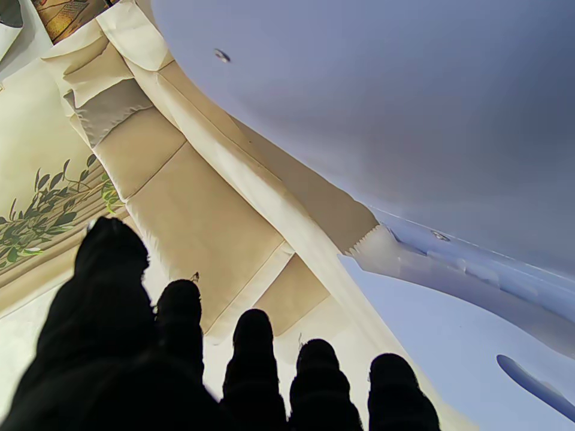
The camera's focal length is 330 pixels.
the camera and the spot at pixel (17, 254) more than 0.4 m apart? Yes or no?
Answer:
yes
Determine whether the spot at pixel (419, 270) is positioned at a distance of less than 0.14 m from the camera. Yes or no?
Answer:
no
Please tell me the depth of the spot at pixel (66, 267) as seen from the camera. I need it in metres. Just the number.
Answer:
0.632
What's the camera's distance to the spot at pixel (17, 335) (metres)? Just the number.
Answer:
0.554
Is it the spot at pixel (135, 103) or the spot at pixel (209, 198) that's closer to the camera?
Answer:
spot at pixel (209, 198)
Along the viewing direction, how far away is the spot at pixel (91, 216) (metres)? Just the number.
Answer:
0.718
